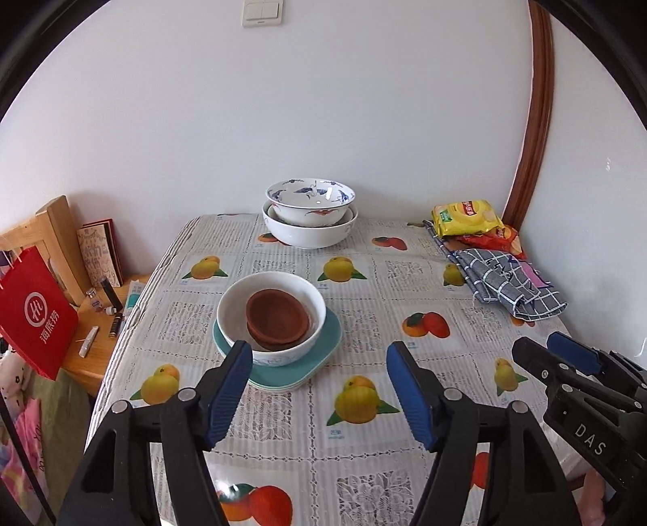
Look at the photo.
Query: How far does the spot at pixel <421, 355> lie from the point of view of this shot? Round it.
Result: 32 centimeters.
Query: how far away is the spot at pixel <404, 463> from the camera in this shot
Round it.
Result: 21 centimeters.
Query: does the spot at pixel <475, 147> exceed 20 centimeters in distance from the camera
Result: Yes.
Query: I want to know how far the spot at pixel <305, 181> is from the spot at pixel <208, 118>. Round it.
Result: 29 centimeters.
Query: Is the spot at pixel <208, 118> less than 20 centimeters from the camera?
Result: No.
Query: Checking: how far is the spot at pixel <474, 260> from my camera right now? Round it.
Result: 43 centimeters.
